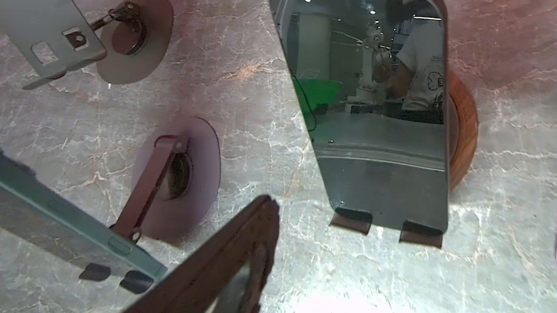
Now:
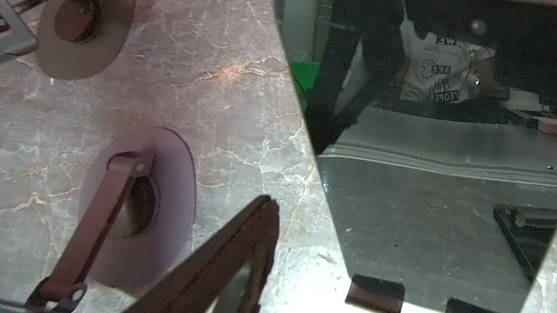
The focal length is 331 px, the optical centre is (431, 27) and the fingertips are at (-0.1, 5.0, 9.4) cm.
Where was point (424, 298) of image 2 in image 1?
[385, 221]
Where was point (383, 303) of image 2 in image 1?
[357, 226]
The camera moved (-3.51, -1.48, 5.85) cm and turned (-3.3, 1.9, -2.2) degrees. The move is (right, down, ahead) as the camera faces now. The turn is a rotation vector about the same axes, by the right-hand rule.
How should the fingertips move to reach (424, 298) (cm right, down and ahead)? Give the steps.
In image 1: (385, 221)
Lens distortion: small
With the camera's turn undone = (385, 221) rotated by (3.3, -1.9, 2.2) degrees = (368, 195)
Disparity in y = 195 - 298 = -103 px
Pixels from centre = 195 - 27 = 168 px
Depth = (focal length × move down - pixels from centre × move ahead) / disparity = (331 × (-1.48) - 168 × 5.85) / (-103) = (-489.88 - 982.8) / (-103) = -1472.68 / (-103) = 14.3 cm
Right of the camera ≈ -0.3 cm
Down from the camera ≈ 11.0 cm
Offset = (right, down, depth) - fingertips = (-0.3, 11.0, 14.3) - (-0.1, 5.0, 9.4) = (-0.2, 6.0, 4.9) cm
Between the fingers? no
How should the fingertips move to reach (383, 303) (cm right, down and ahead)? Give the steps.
In image 1: (357, 226)
Lens distortion: small
With the camera's turn undone = (357, 226) rotated by (3.3, -1.9, 2.2) degrees = (341, 199)
Disparity in y = 199 - 303 = -104 px
Pixels from centre = 199 - 27 = 172 px
Depth = (focal length × move down - pixels from centre × move ahead) / disparity = (331 × (-1.48) - 172 × 5.85) / (-104) = (-489.88 - 1006.2) / (-104) = -1496.08 / (-104) = 14.4 cm
Right of the camera ≈ -2.1 cm
Down from the camera ≈ 11.3 cm
Offset = (right, down, depth) - fingertips = (-2.1, 11.3, 14.4) - (-0.1, 5.0, 9.4) = (-2.0, 6.3, 5.0) cm
Between the fingers? no
